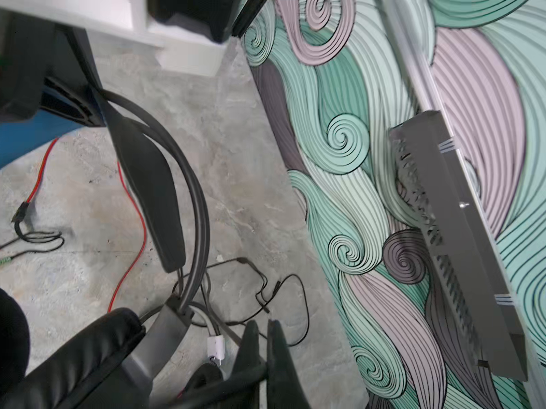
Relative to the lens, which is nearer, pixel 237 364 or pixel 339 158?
pixel 237 364

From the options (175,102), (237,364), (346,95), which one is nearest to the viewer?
(237,364)

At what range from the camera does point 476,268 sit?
0.357 m

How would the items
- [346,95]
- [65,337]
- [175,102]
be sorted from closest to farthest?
[65,337]
[175,102]
[346,95]

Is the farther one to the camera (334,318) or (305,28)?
(334,318)

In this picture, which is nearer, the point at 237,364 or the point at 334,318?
the point at 237,364

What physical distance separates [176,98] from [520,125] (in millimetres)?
654

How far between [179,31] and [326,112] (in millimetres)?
592

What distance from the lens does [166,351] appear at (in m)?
0.125

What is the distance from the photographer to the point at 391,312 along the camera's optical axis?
24.95 inches

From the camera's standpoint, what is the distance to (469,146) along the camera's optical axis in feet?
1.477

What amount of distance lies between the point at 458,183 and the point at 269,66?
56.7 cm

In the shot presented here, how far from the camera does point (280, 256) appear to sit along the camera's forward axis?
2.030 feet

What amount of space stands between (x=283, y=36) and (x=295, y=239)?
21.30 inches

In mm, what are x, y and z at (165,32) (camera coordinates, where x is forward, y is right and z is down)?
(80, -38, -57)

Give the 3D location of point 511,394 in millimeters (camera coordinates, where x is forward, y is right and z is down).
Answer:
(498, 486, 365)

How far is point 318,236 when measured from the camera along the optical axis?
727 mm

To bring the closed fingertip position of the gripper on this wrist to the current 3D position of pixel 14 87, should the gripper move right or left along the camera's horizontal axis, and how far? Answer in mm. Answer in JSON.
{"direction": "left", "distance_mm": 84}

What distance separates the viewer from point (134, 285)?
1.256ft

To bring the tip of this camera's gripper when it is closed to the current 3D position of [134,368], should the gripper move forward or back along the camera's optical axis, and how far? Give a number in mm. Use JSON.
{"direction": "forward", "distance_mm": 22}

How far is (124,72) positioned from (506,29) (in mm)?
682

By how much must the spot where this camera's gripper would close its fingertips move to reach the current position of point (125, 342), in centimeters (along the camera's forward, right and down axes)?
(2.7, -7.5, 2.1)

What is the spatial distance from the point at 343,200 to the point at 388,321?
326 millimetres

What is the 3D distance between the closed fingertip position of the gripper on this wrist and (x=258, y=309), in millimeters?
476

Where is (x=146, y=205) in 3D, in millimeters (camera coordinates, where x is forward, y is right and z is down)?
(132, -74, 0)

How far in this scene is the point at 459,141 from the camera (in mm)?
457

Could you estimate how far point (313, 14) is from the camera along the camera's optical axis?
1.900 ft
